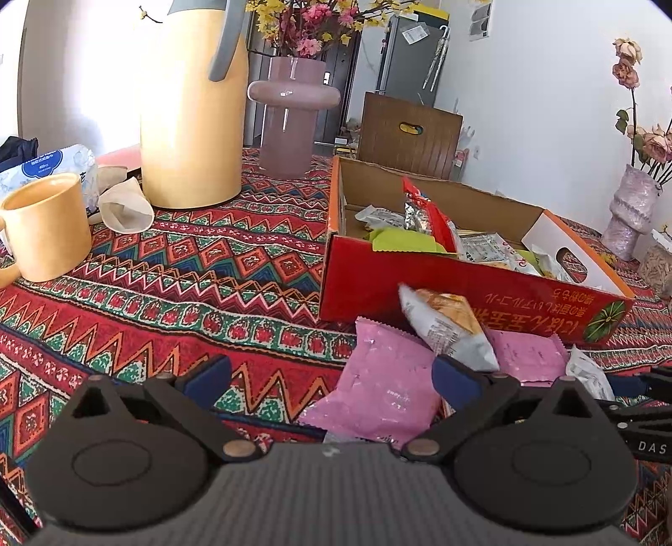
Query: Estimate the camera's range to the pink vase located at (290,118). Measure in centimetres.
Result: 43.7 cm
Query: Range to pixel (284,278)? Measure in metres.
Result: 0.264 m
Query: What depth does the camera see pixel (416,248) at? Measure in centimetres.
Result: 18.9 cm
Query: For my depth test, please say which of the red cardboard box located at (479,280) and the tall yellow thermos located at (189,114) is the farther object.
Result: the tall yellow thermos
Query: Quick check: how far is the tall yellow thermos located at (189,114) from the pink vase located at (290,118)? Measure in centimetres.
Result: 19.2 cm
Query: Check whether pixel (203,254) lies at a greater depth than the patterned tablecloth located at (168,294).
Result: yes
